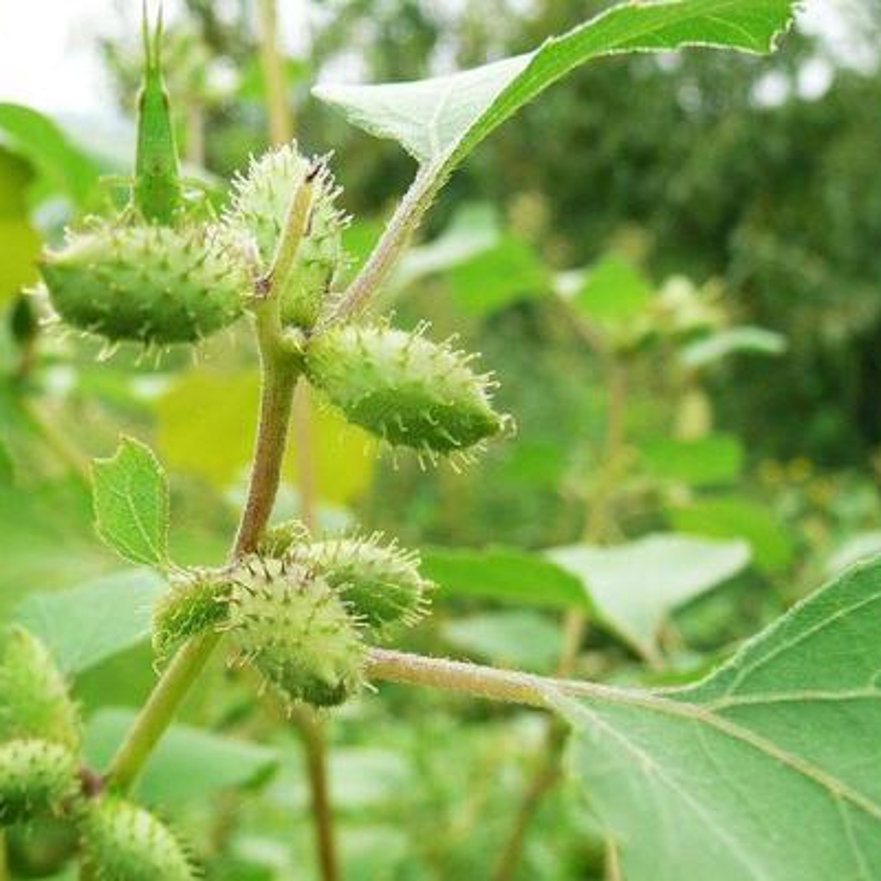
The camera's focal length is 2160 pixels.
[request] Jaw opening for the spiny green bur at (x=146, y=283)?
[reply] 1.0 cm
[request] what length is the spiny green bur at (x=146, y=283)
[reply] 1.7 cm
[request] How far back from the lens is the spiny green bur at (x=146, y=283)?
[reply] 18.3 cm
